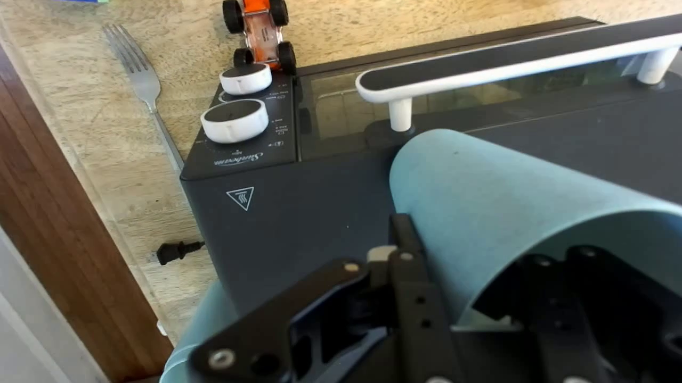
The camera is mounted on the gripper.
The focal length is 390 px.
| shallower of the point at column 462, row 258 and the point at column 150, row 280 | The point at column 462, row 258 |
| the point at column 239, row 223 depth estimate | 24.3 cm |
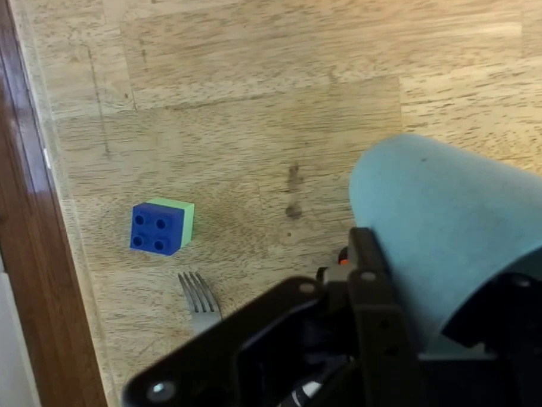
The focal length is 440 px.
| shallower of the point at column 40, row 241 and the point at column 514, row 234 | The point at column 514, row 234 |
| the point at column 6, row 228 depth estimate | 147.3 cm |
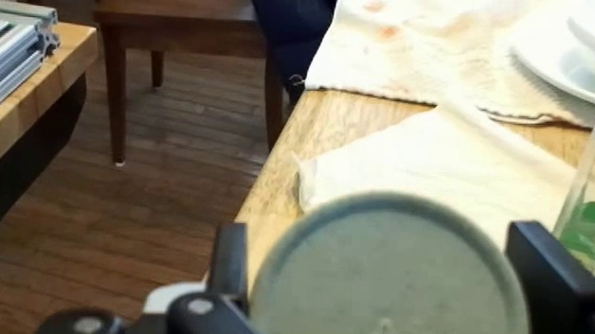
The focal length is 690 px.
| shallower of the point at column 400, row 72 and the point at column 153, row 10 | The point at column 400, row 72 |
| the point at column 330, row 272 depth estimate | 13.8 cm |
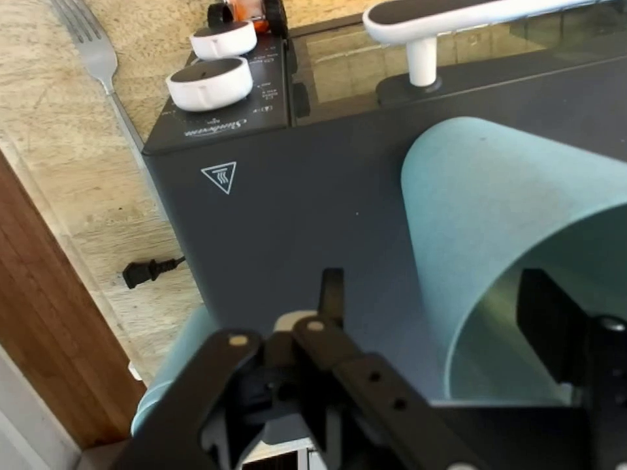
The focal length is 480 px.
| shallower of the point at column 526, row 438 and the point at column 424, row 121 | The point at column 526, row 438 |
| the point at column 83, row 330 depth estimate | 164.9 cm |
